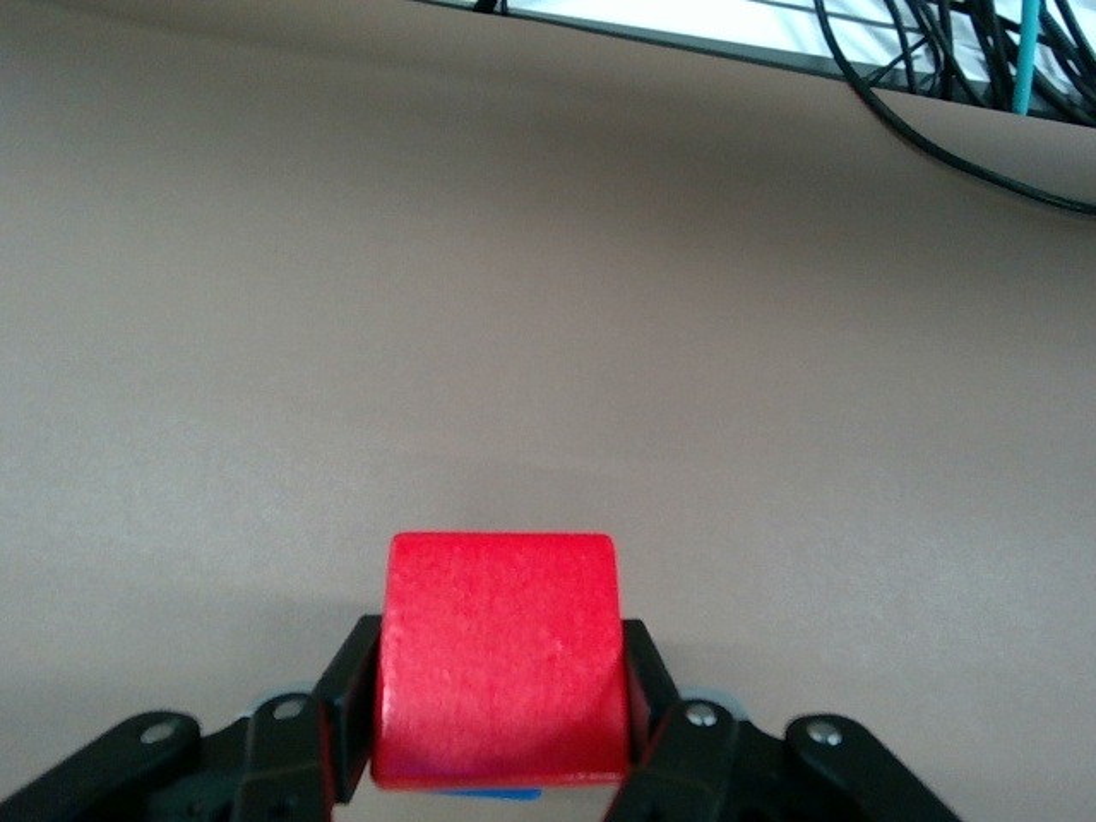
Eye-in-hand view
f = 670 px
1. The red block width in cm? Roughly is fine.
5
